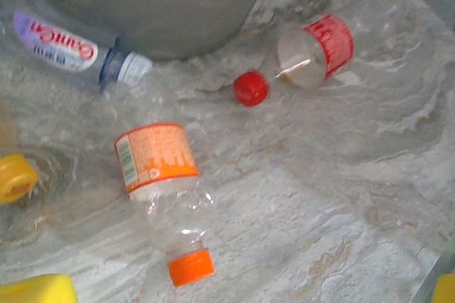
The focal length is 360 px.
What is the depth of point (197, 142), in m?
0.323
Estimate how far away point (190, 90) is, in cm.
34.0
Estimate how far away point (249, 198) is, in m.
0.319
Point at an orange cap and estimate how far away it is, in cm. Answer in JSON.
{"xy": [194, 266], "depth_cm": 24.0}
